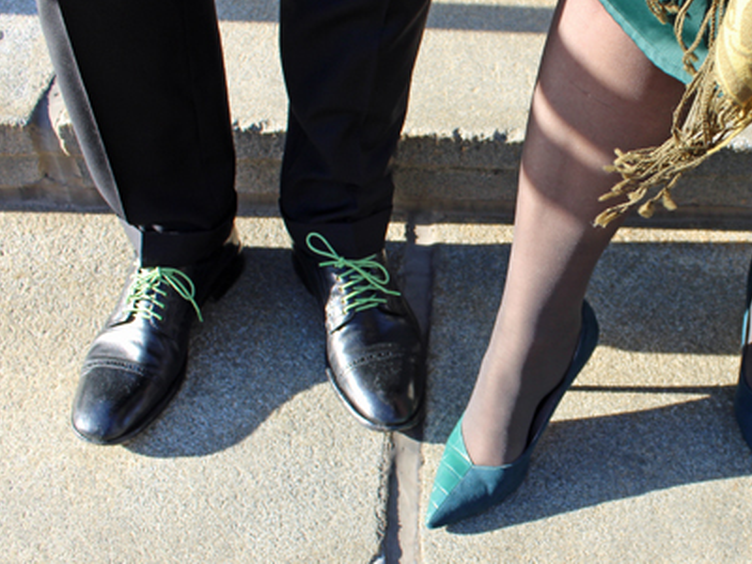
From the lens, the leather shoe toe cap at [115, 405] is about 33 inches away.
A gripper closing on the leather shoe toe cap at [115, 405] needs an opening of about 4 inches.
